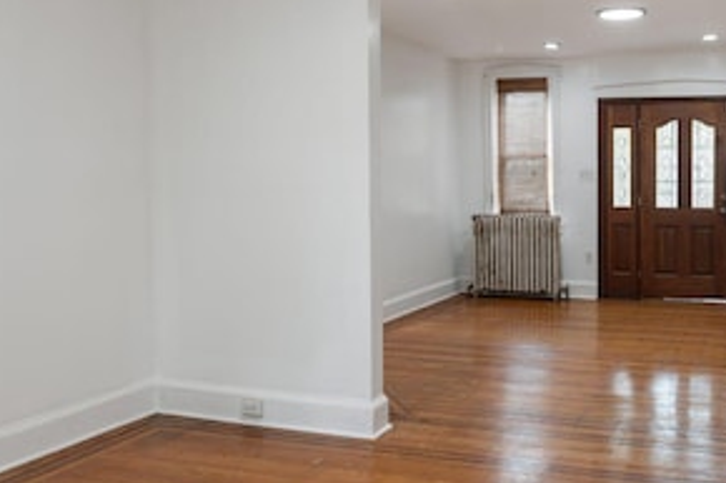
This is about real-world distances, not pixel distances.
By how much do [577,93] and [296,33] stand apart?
4707 mm

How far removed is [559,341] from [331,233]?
2768 millimetres

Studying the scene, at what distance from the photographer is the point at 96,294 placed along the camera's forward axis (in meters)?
4.23

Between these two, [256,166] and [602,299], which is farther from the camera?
[602,299]

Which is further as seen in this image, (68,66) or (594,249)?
(594,249)

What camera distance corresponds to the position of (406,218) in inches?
291

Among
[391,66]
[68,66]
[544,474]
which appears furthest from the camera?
[391,66]

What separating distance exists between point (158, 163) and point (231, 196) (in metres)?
0.51

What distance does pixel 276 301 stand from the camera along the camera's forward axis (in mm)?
4192

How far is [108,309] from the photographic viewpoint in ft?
14.1

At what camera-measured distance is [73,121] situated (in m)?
4.04

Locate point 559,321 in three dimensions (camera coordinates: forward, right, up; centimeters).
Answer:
(676, 185, -75)

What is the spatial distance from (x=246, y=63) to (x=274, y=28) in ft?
0.82

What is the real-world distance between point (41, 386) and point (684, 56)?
6383 mm

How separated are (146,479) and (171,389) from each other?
0.93 m

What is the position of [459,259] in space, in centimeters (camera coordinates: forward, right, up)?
(848, 114, -19)

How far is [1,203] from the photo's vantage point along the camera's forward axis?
3722 mm

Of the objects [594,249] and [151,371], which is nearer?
[151,371]

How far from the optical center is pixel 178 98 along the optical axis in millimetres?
4355

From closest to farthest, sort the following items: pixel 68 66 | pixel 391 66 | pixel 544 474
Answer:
pixel 544 474, pixel 68 66, pixel 391 66

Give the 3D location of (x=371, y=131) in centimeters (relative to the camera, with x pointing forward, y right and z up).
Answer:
(386, 6, 58)

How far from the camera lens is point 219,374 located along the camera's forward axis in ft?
14.5

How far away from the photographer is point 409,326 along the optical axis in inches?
266
